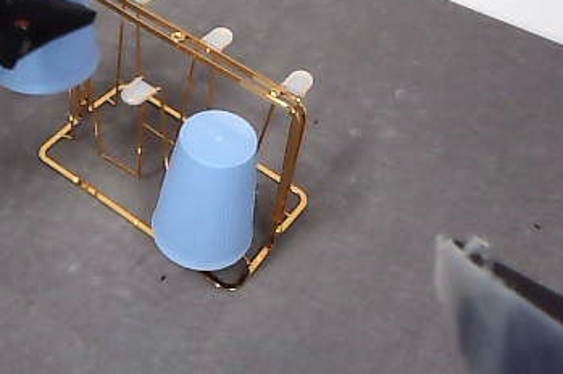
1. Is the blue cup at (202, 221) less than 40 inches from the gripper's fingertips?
Yes
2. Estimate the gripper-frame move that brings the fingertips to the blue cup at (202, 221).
Left by 0.1 inches, down by 7.5 inches and forward by 13.8 inches
